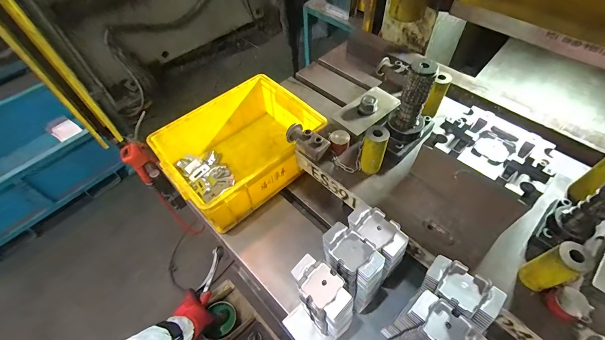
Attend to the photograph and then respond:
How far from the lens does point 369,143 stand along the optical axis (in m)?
0.507

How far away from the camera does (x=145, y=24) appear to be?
7.052 feet

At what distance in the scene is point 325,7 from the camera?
4.738 feet

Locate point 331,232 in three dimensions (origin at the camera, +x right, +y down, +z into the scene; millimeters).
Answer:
(45, 96, 447)

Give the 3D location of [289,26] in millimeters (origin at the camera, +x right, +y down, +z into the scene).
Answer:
(-114, -1274, 2603)

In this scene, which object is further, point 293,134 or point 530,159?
point 293,134

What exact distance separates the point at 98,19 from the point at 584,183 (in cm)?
239.5

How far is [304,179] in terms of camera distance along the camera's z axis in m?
0.741

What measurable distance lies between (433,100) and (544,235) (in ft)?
1.030

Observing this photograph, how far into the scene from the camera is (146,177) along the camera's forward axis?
804 mm

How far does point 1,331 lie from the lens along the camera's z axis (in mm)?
1435

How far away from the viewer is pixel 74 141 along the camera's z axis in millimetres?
1664

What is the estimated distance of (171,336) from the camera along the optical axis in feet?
1.599

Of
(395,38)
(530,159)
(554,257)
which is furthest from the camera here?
(395,38)

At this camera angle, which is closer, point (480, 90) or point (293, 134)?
point (293, 134)

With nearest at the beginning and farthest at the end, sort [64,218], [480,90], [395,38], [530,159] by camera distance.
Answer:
[530,159] → [480,90] → [395,38] → [64,218]

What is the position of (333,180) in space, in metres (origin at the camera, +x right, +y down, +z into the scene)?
(0.060, 0.021, 0.574)

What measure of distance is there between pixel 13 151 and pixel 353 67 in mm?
2397

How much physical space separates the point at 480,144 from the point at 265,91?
542 mm

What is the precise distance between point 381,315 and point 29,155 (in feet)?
8.316

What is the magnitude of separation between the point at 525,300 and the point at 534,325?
3.3 centimetres

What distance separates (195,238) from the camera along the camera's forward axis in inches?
65.76

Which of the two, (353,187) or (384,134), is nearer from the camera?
(384,134)
